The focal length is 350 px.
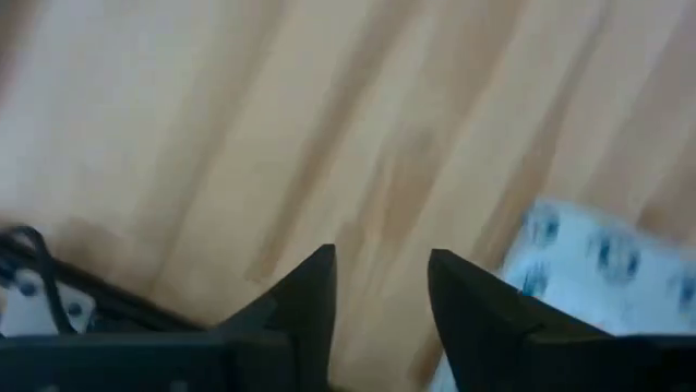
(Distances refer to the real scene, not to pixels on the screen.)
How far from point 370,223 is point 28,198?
24.9 cm

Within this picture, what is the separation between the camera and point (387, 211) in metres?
0.26

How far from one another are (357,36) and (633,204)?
24.4 centimetres

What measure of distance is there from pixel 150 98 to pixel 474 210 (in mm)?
249

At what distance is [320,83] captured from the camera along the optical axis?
25.4cm

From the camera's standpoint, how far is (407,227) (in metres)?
0.27

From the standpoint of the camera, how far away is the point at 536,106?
10.14 inches

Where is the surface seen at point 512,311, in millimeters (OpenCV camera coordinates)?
(31, 22, 65)

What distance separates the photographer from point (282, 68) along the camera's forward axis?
0.826 ft

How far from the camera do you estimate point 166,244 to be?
10.32 inches

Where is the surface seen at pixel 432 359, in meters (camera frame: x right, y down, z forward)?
(0.066, 0.129, 0.275)

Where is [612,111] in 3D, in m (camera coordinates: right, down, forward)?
(0.195, -0.062, 0.257)

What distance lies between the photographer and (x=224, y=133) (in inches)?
10.04

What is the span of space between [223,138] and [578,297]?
291mm

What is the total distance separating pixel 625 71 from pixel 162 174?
34.5 centimetres

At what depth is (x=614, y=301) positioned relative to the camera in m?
0.27

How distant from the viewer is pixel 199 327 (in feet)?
0.85

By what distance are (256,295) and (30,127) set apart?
19.7 cm
